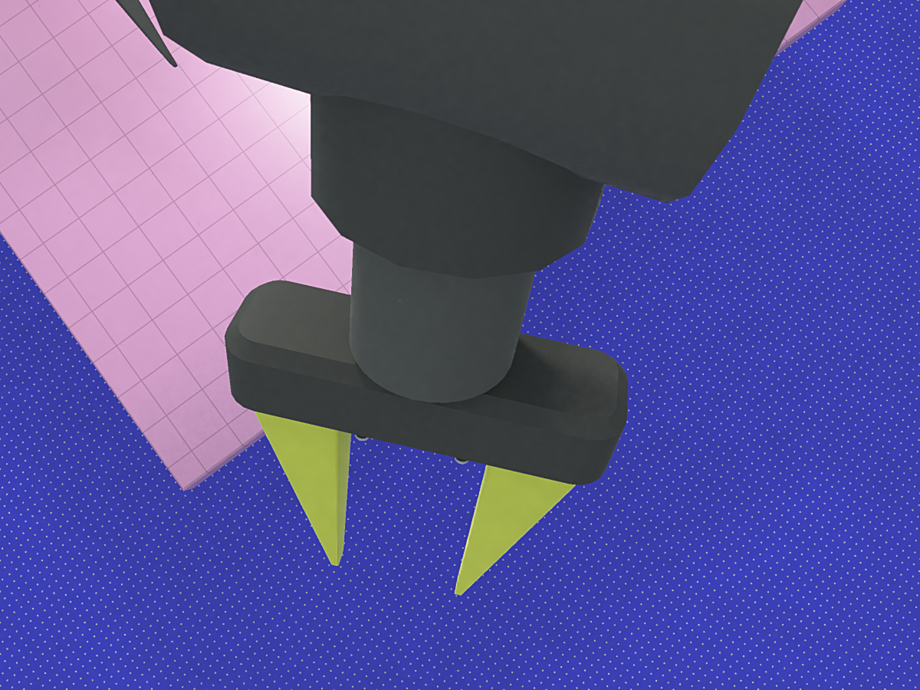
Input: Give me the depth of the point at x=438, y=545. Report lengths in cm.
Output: 134.7 centimetres
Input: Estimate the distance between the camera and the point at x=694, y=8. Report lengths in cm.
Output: 11.7 centimetres
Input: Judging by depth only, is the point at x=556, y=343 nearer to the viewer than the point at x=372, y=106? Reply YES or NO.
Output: NO
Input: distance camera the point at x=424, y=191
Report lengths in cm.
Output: 16.3 centimetres
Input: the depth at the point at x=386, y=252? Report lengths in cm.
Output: 17.8 centimetres
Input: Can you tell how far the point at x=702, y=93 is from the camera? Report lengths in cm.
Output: 12.5 centimetres
